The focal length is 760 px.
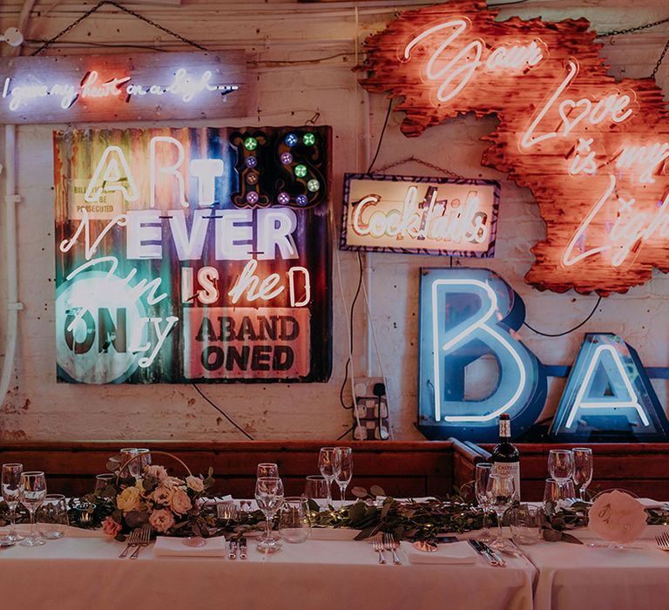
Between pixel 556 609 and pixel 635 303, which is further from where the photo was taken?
pixel 635 303

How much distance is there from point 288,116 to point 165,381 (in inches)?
72.1

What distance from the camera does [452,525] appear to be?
267 cm

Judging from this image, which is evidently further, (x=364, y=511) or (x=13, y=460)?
(x=13, y=460)

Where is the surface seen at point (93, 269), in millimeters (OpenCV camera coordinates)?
(-1505, -220, 4723)

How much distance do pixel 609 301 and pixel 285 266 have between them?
6.67 ft

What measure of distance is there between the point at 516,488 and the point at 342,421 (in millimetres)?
2222

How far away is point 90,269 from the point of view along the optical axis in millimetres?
4723

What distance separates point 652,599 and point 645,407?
2.50 meters

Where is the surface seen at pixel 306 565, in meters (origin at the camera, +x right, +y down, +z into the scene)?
(-0.09, 0.81, 2.34)

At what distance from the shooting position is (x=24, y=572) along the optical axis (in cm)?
236

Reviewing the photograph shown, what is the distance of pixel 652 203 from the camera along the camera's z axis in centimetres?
461

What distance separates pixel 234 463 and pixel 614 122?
10.0 ft

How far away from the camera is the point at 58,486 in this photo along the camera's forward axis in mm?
4398

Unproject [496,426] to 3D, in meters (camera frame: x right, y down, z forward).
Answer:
(0.99, 0.74, 4.61)

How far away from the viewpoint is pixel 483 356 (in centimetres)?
468

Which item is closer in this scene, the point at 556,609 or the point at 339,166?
the point at 556,609

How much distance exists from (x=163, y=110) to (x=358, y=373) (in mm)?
2046

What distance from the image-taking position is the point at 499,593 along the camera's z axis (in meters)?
2.30

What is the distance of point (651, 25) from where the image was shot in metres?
4.66

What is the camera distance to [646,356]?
4.71m
